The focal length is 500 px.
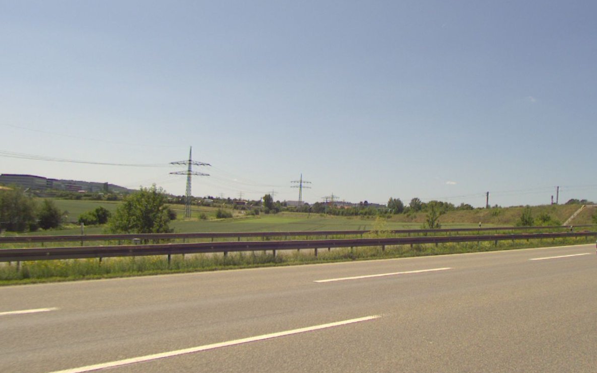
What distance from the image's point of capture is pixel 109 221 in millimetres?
32455

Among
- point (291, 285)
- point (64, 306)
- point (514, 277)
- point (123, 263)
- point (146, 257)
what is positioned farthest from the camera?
point (146, 257)

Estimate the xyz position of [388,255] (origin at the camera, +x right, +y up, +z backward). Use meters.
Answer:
(3.65, -2.68, -20.18)

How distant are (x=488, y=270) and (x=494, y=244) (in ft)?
40.6

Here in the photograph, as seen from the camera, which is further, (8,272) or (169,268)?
(169,268)

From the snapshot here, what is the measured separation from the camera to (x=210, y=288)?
35.2 feet

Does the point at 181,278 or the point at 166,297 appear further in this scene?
the point at 181,278

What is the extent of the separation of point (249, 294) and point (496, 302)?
15.2 ft

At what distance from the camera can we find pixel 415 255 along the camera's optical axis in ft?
67.4

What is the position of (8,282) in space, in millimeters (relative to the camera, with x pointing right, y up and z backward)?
(-6613, -2121, -11375)

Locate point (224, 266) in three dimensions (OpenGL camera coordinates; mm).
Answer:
(-2241, -2344, -15148)

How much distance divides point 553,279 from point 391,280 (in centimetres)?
409

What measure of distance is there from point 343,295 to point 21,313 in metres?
5.60

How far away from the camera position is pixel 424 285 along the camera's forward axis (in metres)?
11.1

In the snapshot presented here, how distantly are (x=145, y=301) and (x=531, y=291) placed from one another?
775 cm

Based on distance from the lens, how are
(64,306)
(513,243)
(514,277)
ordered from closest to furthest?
(64,306)
(514,277)
(513,243)

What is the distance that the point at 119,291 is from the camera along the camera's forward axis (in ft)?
34.0

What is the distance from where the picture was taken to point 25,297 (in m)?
9.49

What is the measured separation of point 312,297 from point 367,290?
1.59 metres

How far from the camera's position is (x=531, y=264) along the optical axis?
16969 millimetres

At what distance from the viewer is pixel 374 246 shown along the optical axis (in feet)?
71.7

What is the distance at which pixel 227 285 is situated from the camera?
36.7 feet
